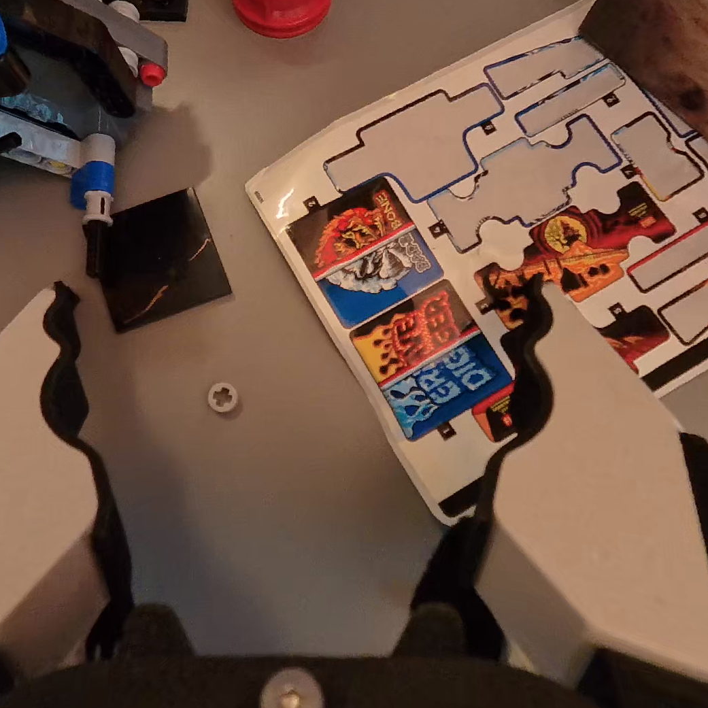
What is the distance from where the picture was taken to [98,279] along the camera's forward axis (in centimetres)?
14.0

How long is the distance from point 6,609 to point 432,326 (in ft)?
0.371

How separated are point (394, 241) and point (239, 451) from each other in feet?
0.229

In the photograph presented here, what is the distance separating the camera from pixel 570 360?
105 millimetres

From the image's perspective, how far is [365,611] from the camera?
0.136 metres

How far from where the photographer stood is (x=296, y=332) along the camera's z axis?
0.476ft

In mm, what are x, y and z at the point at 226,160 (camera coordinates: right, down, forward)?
(-37, -55, 150)

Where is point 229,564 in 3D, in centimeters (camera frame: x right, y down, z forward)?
(-3.2, 5.1, 13.5)

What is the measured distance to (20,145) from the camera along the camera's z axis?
123 mm

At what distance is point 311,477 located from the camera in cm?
14.0

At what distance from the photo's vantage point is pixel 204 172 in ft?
0.489

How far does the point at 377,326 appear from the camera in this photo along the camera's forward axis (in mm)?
147

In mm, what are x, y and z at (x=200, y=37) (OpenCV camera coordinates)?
(-47, -95, 155)

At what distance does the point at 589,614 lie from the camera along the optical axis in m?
0.065
